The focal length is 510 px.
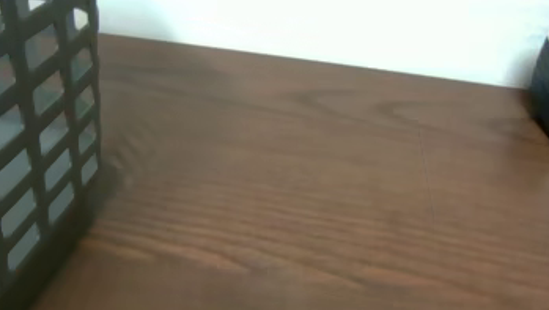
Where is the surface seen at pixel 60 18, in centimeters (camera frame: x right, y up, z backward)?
(-10.0, 6.4, -25.8)

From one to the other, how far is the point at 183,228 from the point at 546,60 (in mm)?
391

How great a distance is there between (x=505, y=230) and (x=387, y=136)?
14.8 centimetres

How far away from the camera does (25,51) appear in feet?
0.765

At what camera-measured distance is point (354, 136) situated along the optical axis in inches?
18.70

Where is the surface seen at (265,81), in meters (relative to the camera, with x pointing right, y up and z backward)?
(-0.009, 0.078, -0.560)

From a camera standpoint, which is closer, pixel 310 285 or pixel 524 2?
pixel 310 285

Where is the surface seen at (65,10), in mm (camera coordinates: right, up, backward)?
(-100, 69, -262)

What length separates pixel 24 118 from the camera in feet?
0.796

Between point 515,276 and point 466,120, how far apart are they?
223 mm

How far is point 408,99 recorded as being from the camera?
1.793ft

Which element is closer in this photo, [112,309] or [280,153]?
[112,309]

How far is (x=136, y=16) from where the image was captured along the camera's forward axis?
63.0cm

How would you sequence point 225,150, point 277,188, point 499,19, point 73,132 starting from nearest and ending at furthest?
point 73,132, point 277,188, point 225,150, point 499,19

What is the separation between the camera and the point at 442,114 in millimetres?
524

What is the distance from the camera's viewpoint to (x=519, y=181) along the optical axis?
0.428 m

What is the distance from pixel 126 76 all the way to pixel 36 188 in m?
0.299

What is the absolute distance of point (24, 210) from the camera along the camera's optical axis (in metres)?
0.266

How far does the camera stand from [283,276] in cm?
32.2

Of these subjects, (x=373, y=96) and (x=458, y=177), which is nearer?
(x=458, y=177)

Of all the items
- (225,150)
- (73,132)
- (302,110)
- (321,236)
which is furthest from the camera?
(302,110)

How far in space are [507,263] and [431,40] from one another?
317 mm

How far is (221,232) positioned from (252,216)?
0.092 feet
